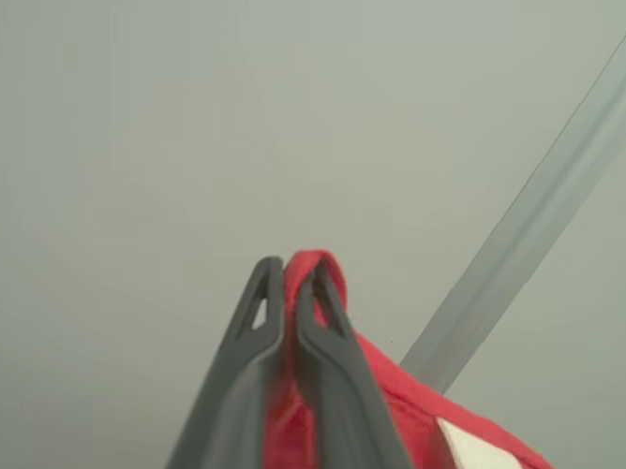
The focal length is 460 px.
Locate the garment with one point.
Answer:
[414,447]

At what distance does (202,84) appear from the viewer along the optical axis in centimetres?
33.9

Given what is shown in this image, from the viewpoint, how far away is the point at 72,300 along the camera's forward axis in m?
0.350

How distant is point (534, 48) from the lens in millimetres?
420

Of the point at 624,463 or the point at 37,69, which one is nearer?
the point at 37,69

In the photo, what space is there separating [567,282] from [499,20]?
28.3cm

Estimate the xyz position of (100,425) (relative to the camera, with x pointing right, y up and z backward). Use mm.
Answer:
(-190, -172, -387)

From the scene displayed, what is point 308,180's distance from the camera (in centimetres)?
38.7

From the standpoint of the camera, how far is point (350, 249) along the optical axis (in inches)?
16.50

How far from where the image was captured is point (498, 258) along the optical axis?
1.574 ft

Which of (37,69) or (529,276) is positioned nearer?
(37,69)

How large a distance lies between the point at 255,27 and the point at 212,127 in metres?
0.080

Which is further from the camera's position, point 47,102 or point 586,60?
point 586,60

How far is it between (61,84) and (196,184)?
0.118m

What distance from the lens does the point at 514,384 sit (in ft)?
1.746

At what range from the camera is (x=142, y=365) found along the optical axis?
1.260ft

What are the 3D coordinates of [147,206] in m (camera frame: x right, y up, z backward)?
(-0.130, 0.022, -0.350)

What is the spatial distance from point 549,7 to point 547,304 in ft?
0.972
